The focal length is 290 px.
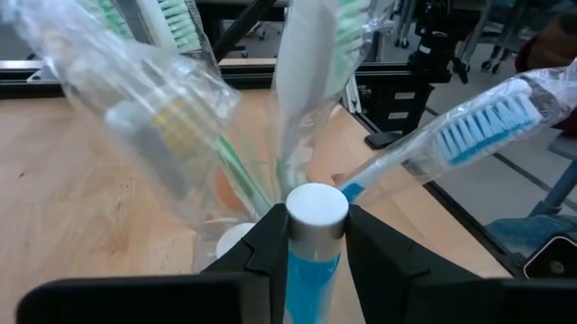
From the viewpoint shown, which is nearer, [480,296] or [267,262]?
[480,296]

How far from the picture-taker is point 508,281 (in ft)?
0.116

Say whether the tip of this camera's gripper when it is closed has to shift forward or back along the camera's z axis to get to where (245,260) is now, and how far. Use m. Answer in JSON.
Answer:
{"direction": "back", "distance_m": 0.045}

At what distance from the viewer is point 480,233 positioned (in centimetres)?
22.2

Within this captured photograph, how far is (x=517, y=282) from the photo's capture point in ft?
0.114

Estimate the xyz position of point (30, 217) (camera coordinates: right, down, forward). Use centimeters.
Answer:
(-17.4, 3.5, 19.3)

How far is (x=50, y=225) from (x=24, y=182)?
0.055 m

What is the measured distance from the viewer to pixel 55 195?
20.8 cm

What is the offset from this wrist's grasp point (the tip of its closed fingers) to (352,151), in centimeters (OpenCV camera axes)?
(5.1, -3.2, 17.6)

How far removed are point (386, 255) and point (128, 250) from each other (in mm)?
172

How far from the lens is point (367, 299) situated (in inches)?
3.21

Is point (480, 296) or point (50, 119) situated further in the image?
point (50, 119)

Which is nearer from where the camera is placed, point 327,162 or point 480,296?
point 480,296

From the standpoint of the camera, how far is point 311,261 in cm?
10.0

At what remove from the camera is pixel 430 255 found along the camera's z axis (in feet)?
0.218

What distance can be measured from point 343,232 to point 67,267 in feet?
0.557

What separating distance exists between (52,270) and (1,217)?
6.4 cm

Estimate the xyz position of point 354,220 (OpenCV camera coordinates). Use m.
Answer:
(0.020, 0.018, 0.091)

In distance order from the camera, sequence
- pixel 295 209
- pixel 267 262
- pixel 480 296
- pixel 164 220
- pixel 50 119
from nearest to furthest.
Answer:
pixel 480 296
pixel 267 262
pixel 295 209
pixel 164 220
pixel 50 119

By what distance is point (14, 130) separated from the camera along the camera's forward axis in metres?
0.257

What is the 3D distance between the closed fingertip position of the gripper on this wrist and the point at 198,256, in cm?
10.7

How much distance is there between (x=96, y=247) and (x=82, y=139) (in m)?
0.125

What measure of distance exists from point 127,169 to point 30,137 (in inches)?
3.99

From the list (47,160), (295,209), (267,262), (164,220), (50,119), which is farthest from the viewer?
(50,119)

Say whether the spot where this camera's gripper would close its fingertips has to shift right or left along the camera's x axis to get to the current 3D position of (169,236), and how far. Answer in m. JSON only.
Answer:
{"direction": "left", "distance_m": 0.090}

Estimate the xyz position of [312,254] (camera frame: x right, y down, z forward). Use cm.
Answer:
(0.7, 3.0, 9.8)

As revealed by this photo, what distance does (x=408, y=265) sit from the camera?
6.2 cm
